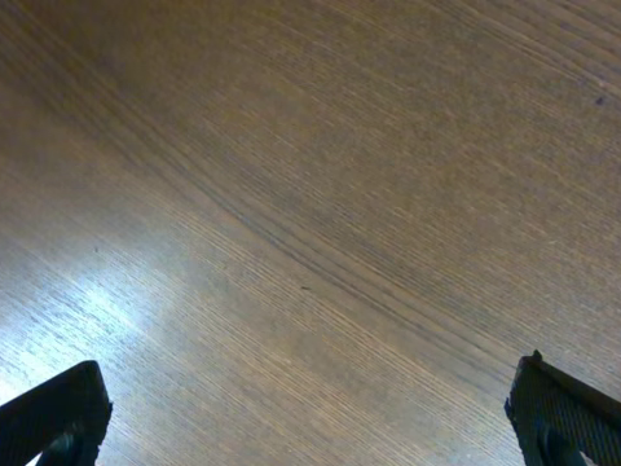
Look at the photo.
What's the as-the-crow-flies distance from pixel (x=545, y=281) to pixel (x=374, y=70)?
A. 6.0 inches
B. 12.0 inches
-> A.
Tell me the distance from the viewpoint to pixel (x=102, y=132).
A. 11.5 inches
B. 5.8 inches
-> A.
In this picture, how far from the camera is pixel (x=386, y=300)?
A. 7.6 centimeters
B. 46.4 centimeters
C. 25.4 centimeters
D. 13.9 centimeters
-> C.
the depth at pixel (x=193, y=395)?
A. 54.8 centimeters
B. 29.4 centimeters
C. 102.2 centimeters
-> B.
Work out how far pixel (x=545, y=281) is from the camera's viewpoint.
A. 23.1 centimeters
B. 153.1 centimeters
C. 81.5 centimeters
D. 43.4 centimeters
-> A.
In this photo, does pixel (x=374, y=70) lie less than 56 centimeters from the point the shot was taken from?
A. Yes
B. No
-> A.
